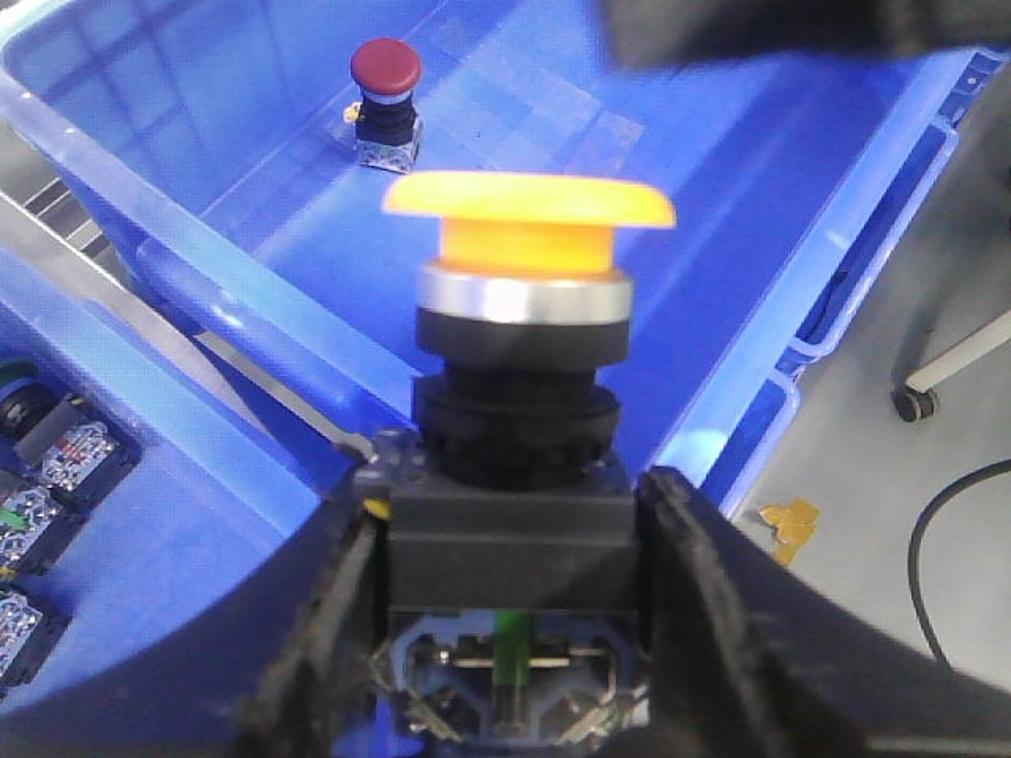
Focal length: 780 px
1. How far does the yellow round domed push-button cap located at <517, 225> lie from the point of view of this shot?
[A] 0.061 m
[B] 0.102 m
B
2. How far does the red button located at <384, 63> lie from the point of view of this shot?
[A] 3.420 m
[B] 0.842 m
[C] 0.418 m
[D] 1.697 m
C
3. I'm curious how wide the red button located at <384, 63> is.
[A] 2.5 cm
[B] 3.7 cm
B
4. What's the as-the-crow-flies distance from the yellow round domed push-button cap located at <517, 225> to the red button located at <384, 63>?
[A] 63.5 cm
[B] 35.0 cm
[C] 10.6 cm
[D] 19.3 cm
B
